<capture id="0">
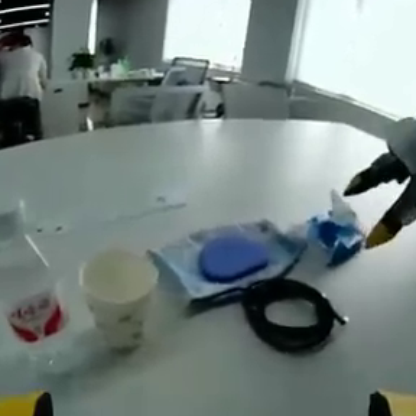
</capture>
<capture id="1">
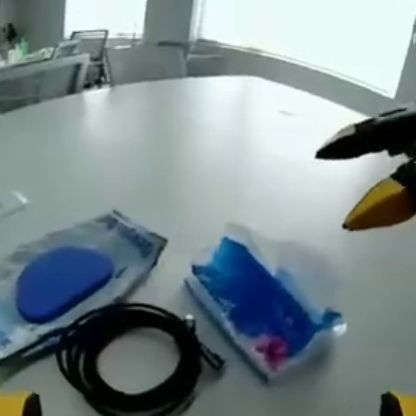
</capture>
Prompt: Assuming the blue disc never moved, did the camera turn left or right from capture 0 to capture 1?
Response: right

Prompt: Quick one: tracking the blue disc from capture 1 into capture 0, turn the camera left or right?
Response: right

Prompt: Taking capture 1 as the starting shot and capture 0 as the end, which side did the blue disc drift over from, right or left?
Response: left

